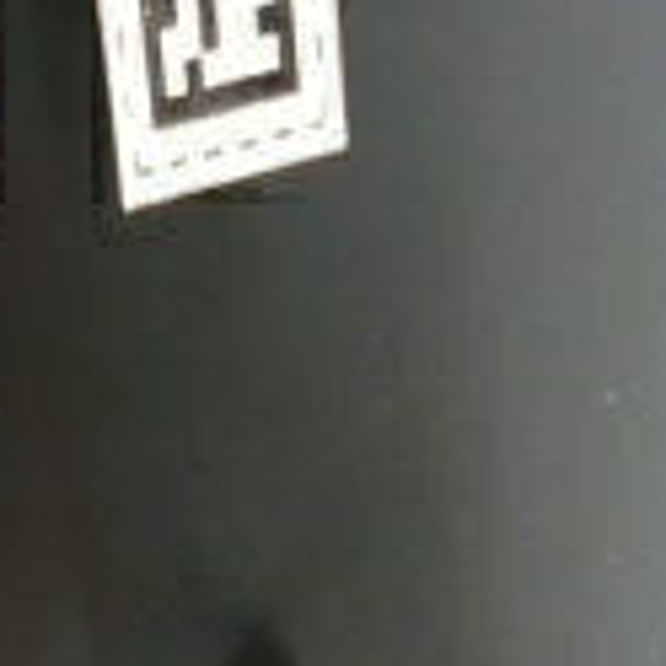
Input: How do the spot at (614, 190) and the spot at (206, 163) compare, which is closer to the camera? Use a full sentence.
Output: Between the spot at (614, 190) and the spot at (206, 163), the one that comes first in depth is the spot at (206, 163).
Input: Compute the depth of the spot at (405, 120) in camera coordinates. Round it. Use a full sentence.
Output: The spot at (405, 120) appears at a camera distance of 6 inches.
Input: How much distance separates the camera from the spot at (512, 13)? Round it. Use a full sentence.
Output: The range from the camera to the spot at (512, 13) is 6 inches.
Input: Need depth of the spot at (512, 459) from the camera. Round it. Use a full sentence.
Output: Relative to the camera, the spot at (512, 459) sits at a depth of 6 inches.
